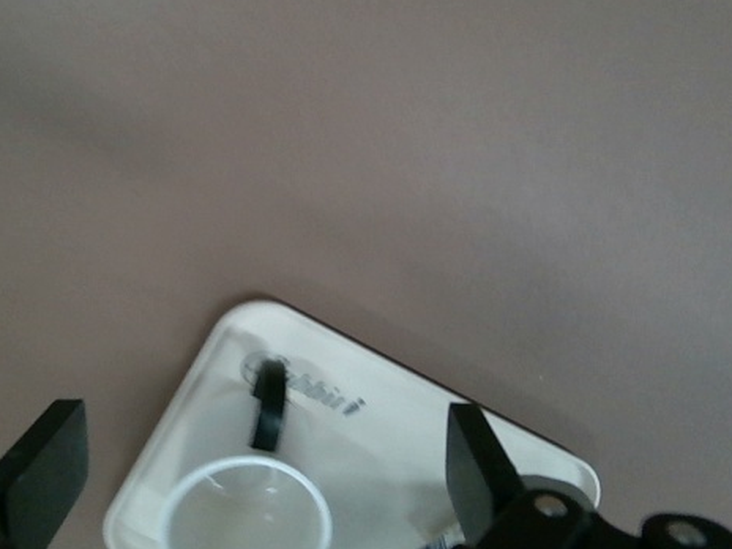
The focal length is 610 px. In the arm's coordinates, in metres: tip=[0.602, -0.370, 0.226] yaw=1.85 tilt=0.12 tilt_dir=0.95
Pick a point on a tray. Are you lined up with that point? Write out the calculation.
Tray: pixel (426, 442)
Spot straight below the gripper: (261, 236)
Gap right in the picture: about 0.110 m
Gap up in the picture: about -0.152 m
Picture right, in the arm's axes = (cos(yaw), sin(yaw)) = (cos(1.85), sin(1.85)) = (-0.276, 0.961)
Picture up, in the arm's axes = (-sin(yaw), cos(yaw)) = (-0.961, -0.276)
Move = gap right * picture right + gap up * picture up = 0.110 * (-0.276, 0.961) + (-0.152) * (-0.961, -0.276) = (0.116, 0.148) m
Target = tip + move = (0.602, -0.370) + (0.116, 0.148) = (0.718, -0.222) m
Distance to move = sqrt(0.116^2 + 0.148^2) = 0.188 m
Lined up (within 0.02 m)? 0.188 >= 0.02, so no
